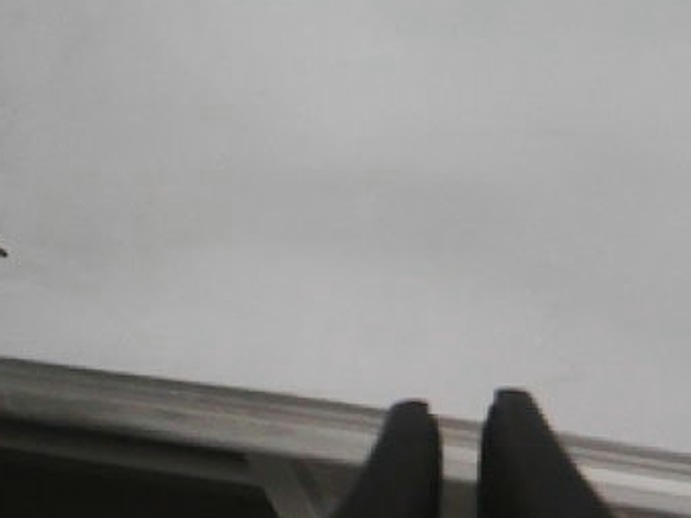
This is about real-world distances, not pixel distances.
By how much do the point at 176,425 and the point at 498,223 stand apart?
5.04 inches

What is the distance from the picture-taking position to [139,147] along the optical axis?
0.310m

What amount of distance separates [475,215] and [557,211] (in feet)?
0.076

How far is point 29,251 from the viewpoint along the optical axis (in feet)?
1.113

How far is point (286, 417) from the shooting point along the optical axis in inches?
12.62

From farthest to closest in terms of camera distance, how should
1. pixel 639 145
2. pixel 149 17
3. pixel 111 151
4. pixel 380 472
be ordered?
1. pixel 111 151
2. pixel 149 17
3. pixel 639 145
4. pixel 380 472

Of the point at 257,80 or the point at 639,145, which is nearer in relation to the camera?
the point at 639,145

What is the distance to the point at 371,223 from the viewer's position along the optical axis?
0.289 meters

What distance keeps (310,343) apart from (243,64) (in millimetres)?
87

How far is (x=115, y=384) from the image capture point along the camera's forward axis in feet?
1.122

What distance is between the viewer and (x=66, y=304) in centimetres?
34.1

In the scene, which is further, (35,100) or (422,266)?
(35,100)

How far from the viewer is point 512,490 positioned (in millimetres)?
91

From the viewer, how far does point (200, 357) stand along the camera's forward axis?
12.92 inches

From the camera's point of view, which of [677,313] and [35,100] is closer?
[677,313]

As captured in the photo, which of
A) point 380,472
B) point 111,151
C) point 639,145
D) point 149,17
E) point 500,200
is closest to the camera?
point 380,472

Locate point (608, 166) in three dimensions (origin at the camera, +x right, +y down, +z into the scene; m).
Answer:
(0.069, -0.024, 0.257)

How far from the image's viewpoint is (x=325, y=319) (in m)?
0.307

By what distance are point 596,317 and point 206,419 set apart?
130 mm

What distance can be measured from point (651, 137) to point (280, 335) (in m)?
0.130

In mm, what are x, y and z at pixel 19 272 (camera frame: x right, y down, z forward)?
(-105, 4, 344)

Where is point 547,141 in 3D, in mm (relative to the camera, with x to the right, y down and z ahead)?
(54, -31, 260)

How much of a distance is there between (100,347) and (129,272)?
0.100 ft
